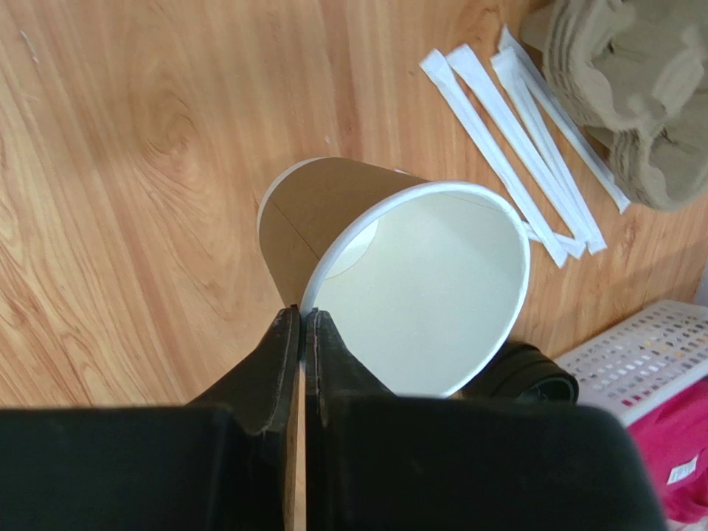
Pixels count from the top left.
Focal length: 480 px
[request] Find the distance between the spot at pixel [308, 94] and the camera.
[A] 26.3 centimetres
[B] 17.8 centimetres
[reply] A
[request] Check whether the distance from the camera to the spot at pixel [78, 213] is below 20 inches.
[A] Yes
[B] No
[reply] A
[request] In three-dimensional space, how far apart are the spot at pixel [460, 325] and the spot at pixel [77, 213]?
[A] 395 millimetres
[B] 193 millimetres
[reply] B
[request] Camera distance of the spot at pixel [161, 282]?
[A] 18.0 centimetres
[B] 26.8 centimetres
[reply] B
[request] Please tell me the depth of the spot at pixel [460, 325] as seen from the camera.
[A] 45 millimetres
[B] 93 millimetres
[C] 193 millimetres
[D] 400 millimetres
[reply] C
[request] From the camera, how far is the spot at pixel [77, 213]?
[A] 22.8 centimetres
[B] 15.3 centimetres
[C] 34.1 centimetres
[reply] A
